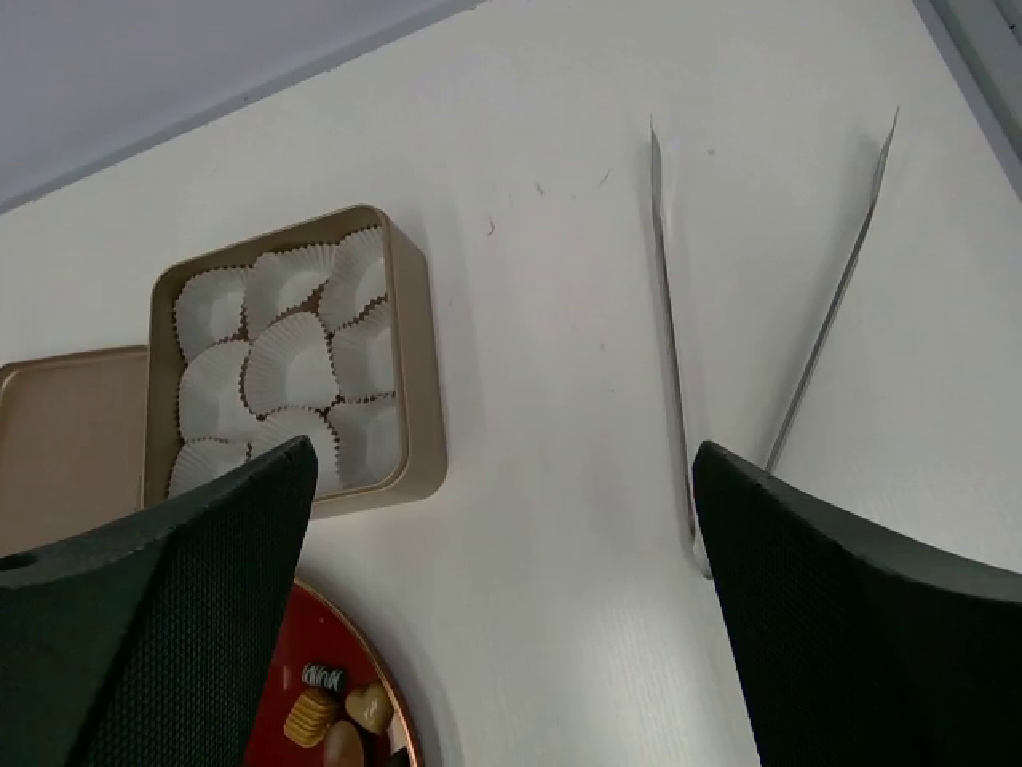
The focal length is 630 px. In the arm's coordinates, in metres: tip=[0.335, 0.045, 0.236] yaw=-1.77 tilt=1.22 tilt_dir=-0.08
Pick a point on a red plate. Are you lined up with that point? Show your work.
Red plate: at (316, 635)
Spot straight below the gripper: (633, 534)
Error right in the picture ~ -0.195 m
Error up in the picture ~ -0.057 m
Picture right, in the arm's axes = (cos(yaw), sin(yaw)) = (cos(-1.77), sin(-1.77)) = (-0.198, -0.980)
Picture up, in the arm's axes = (-sin(yaw), cos(yaw)) = (0.980, -0.198)
Move = error right * picture right + error up * picture up = -0.195 * (-0.198, -0.980) + (-0.057) * (0.980, -0.198) = (-0.017, 0.202) m
Goal = tip + move = (0.335, 0.045) + (-0.017, 0.202) = (0.318, 0.247) m
Length of the move = sqrt((-0.017)**2 + 0.202**2) = 0.203 m
Lined up (within 0.02 m)? 0.203 >= 0.02, so no
